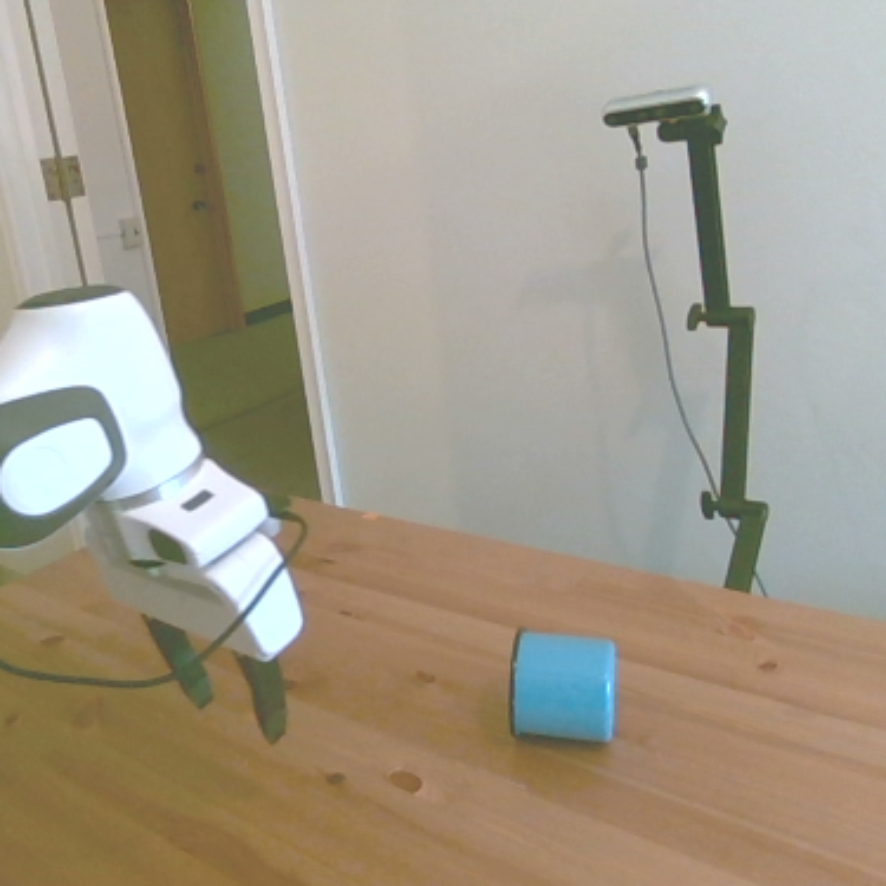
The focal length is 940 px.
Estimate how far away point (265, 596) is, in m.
0.60
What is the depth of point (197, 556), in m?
0.58
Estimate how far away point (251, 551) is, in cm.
60.2
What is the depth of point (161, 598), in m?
0.67
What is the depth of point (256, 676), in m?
0.65
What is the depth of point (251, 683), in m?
0.65
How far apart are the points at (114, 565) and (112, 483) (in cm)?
16.4
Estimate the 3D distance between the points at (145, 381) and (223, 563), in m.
0.12
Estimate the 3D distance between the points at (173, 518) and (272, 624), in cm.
9.3
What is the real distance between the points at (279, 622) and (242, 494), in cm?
8.6
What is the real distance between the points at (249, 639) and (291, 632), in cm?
2.8
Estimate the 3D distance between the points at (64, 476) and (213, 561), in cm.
10.8
